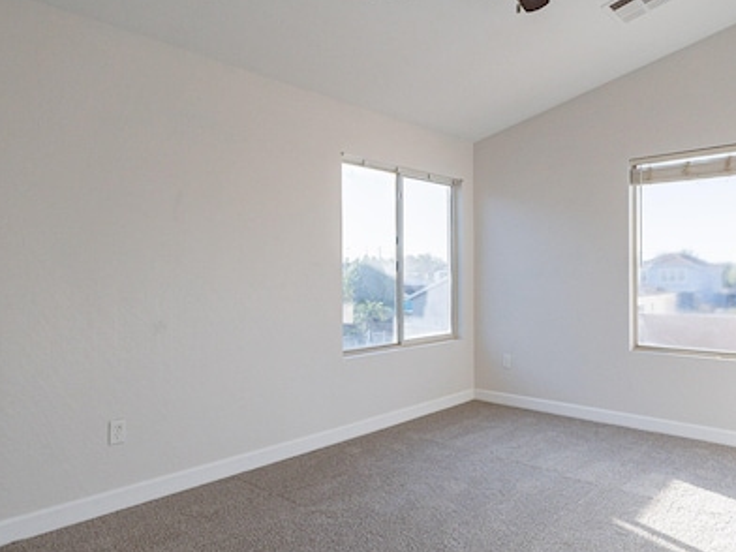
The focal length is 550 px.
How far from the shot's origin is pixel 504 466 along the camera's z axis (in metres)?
3.32

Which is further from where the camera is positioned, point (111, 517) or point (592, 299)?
point (592, 299)

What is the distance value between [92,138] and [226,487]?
1951mm

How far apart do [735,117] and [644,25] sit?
90 centimetres

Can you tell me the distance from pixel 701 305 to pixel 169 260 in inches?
140

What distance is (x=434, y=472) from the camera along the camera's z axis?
3.25 meters

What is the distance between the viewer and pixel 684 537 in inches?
93.8

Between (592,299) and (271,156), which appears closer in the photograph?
(271,156)

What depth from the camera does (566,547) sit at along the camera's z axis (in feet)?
7.64

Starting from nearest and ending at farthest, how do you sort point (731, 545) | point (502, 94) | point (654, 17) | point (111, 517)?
point (731, 545) < point (111, 517) < point (654, 17) < point (502, 94)

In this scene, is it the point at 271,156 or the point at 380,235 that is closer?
the point at 271,156

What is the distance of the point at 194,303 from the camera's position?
123 inches

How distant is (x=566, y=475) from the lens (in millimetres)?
3141

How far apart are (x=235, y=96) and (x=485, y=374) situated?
317 centimetres

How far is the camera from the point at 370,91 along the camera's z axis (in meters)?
3.77

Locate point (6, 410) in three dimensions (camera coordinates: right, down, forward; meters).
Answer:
(-1.57, 0.59, 2.51)

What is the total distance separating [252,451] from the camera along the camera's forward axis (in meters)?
3.39

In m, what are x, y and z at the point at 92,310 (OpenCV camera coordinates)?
(-1.33, 0.17, 2.77)

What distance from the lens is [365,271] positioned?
4128 mm

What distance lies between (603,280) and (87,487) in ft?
11.9

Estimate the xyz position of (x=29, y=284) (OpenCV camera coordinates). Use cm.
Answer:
(-152, 4, 257)

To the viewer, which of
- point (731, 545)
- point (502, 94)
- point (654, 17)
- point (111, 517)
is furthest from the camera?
point (502, 94)

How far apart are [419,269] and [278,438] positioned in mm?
1813
